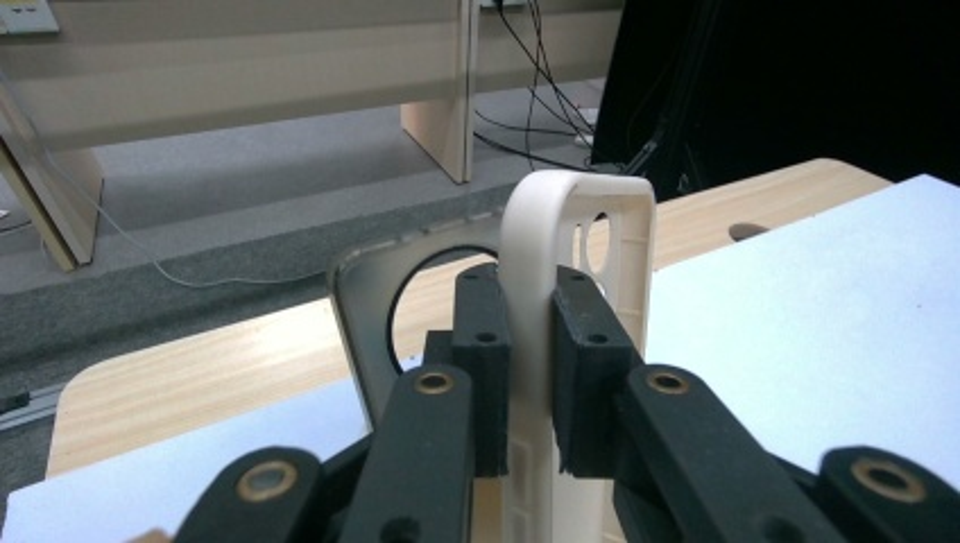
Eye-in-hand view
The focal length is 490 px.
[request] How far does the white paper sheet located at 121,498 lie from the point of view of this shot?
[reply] about 23.4 centimeters
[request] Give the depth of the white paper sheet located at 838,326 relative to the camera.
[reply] about 35.0 centimeters
